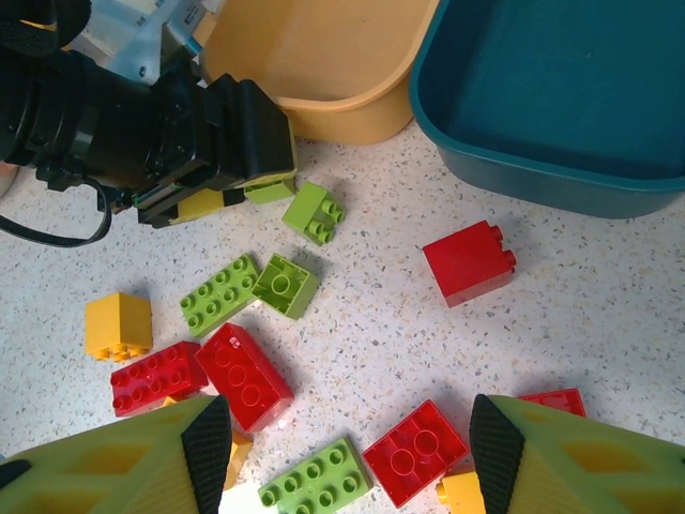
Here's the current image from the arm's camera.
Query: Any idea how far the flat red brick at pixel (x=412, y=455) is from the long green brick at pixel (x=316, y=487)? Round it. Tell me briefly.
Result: My estimate is 6 cm.
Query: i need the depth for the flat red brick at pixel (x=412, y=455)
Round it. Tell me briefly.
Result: It's 22 cm away.
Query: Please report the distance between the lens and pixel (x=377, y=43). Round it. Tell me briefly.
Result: Estimated at 33 cm.
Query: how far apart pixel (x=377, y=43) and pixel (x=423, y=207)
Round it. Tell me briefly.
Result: About 15 cm apart.
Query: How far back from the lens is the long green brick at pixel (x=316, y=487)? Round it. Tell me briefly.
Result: 24 cm.
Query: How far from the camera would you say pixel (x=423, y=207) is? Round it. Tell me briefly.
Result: Depth: 28 cm.
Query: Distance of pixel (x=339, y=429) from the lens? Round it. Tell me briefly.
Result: 25 cm from the camera.
